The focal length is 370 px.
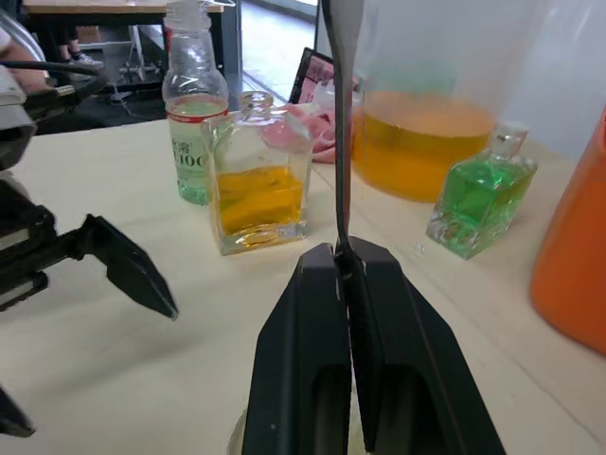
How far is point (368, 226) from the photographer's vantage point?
41.2cm

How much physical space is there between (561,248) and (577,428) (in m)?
0.12

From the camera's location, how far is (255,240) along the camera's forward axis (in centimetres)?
36.2

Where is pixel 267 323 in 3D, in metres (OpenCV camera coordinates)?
(-0.007, 0.019, 0.073)

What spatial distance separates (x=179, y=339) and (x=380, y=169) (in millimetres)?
306

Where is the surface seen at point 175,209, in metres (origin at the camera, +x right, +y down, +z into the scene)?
(-0.140, -0.019, 0.412)

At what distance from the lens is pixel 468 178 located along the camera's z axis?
35.4 centimetres

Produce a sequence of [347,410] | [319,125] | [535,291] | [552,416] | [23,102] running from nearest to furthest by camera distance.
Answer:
1. [347,410]
2. [23,102]
3. [552,416]
4. [535,291]
5. [319,125]

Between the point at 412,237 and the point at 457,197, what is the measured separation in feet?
0.21

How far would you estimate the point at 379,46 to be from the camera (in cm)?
42.5

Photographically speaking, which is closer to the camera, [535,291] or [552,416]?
[552,416]

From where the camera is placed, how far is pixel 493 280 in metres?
0.35

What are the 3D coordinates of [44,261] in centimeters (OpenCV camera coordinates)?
(-13.8, 1.9, 19.7)

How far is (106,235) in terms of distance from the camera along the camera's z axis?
20.5cm

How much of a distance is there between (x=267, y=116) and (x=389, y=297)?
0.937ft

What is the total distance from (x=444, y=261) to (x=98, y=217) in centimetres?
30.8

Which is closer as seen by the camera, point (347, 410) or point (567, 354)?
point (347, 410)

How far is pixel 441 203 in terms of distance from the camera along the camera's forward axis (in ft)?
1.25

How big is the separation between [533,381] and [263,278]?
0.742 feet

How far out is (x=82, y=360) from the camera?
10.16 inches

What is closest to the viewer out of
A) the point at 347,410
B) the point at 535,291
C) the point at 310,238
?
the point at 347,410

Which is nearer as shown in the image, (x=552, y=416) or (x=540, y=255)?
(x=552, y=416)

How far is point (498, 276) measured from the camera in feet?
1.18
